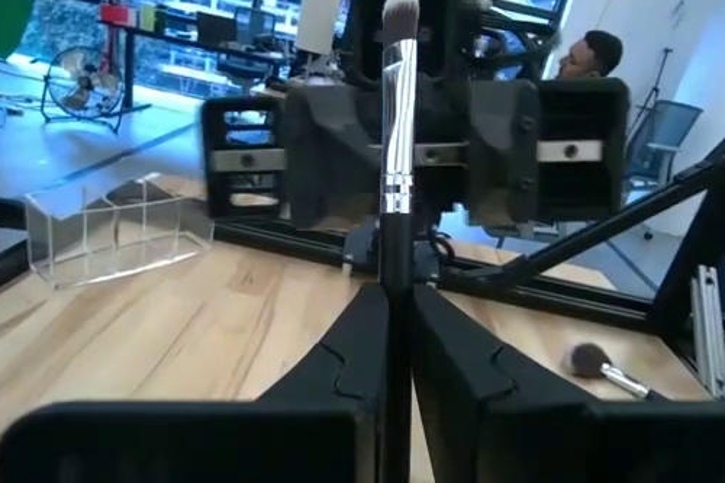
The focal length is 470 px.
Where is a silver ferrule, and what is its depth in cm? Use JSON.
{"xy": [400, 54], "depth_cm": 9.7}
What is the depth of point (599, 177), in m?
0.206
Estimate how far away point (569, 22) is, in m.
3.523
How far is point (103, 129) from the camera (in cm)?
371.2
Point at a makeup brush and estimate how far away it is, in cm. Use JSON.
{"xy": [587, 361], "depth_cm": 49.2}
